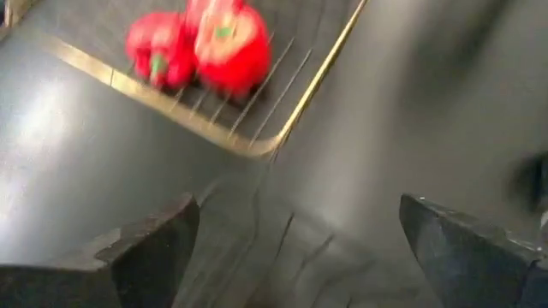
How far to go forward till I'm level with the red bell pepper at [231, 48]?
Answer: 0.197 meters
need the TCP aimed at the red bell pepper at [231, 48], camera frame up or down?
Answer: up
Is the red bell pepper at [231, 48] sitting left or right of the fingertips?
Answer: left
